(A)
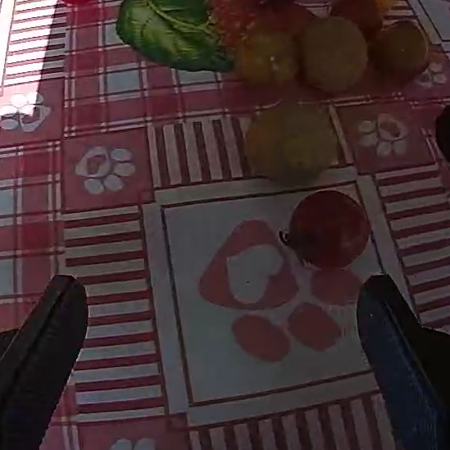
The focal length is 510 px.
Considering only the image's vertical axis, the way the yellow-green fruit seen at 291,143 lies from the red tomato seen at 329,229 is up.
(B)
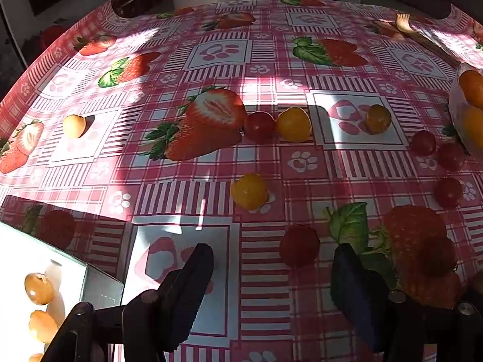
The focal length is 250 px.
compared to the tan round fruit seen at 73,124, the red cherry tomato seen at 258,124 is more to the right in this shot.
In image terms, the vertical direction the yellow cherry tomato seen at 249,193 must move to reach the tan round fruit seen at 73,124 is up.
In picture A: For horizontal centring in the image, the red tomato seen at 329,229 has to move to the left.
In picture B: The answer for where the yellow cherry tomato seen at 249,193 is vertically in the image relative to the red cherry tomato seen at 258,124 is down.
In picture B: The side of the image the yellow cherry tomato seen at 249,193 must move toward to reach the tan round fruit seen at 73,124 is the left.
